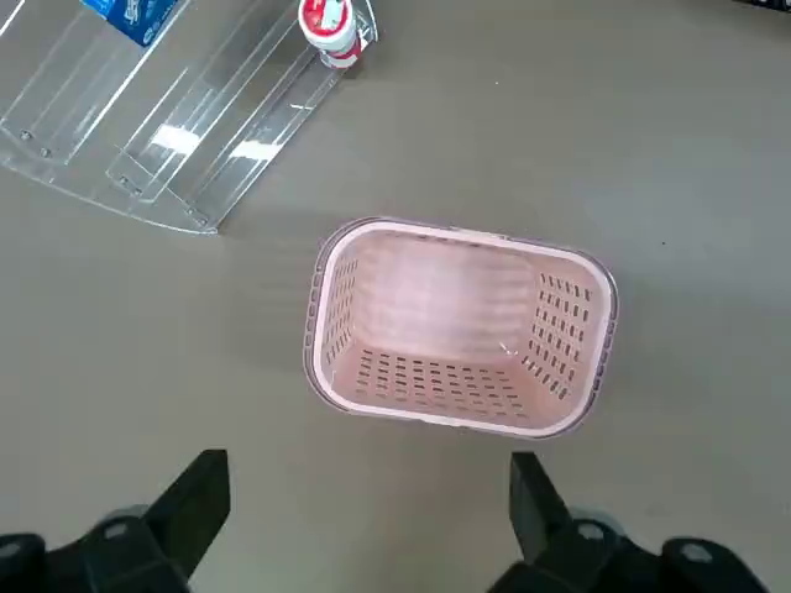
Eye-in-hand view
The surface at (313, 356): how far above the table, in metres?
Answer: 0.176
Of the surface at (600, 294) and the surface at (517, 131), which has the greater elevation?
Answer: surface at (600, 294)
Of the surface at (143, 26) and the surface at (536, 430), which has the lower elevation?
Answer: surface at (536, 430)
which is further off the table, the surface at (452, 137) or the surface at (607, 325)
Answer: surface at (607, 325)
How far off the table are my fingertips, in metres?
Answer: 0.487
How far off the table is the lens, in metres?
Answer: 0.630
